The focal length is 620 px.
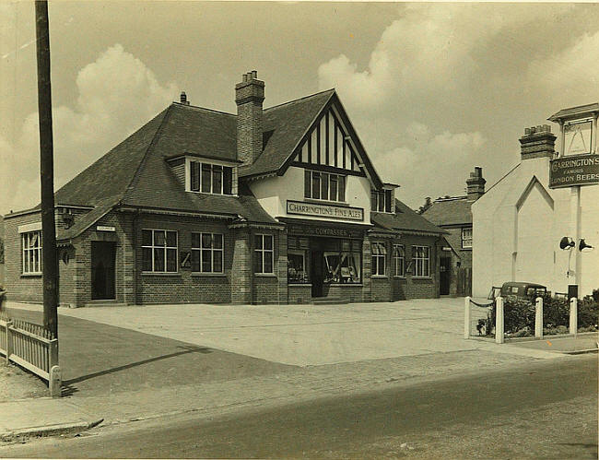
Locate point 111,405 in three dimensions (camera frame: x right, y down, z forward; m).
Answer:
(-2.79, 2.61, 9.18)

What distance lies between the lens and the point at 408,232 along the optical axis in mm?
37500

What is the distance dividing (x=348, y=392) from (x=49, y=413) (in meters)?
4.71

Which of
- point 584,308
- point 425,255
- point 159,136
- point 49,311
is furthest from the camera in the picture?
point 425,255

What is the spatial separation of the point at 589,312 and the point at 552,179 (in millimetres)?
4599

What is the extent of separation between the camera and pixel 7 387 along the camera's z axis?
10086 mm

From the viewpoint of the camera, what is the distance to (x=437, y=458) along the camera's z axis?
6.19 m

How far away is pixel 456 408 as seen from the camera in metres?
8.62

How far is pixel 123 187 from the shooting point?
84.9 ft

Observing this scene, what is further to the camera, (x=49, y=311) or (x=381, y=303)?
(x=381, y=303)

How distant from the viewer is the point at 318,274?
32062mm

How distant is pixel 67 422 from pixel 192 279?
18896mm

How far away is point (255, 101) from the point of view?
102 ft

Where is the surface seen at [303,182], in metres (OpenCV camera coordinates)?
(0.20, -2.31, 30.31)

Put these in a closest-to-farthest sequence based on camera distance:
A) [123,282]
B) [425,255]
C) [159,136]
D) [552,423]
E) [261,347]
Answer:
[552,423] < [261,347] < [123,282] < [159,136] < [425,255]

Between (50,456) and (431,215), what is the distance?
47.3 metres

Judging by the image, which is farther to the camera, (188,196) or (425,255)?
(425,255)

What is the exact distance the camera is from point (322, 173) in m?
31.4

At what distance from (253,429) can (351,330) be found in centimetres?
1205

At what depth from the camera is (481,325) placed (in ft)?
61.3

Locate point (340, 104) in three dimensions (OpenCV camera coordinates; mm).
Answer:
(2120, -6478, 31859)

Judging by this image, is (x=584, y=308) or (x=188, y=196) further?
(x=188, y=196)

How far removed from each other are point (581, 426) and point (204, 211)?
21.0 meters
